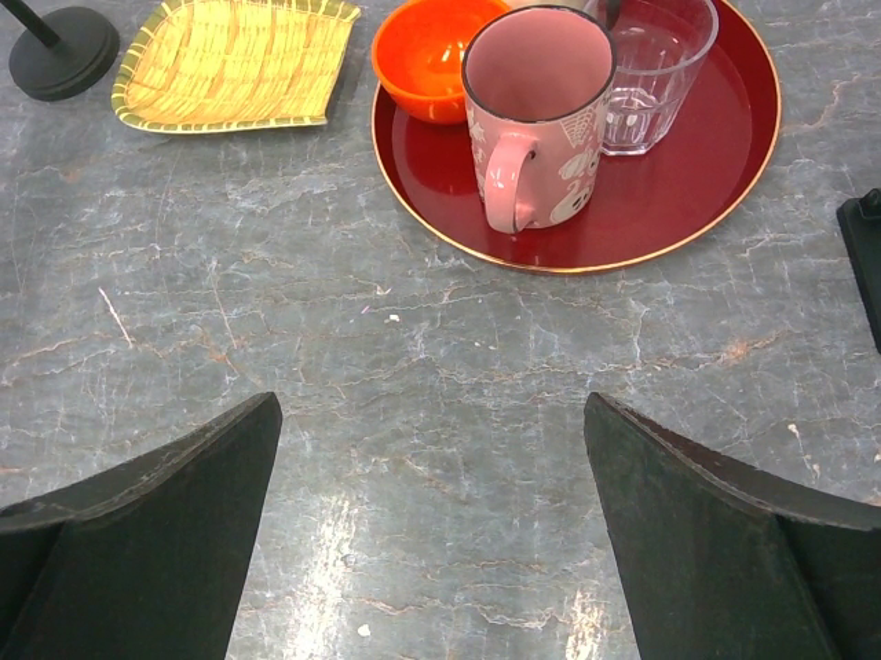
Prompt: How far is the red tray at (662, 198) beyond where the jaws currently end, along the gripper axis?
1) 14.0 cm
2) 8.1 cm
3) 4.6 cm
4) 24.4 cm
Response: 4)

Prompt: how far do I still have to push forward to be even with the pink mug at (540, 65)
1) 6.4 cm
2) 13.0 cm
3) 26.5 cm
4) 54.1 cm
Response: 3)

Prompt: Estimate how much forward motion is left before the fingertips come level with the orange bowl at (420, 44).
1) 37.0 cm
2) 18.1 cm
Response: 1)

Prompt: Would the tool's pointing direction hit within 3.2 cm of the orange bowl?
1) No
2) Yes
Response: 1)

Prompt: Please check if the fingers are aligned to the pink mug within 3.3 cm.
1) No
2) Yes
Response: 1)

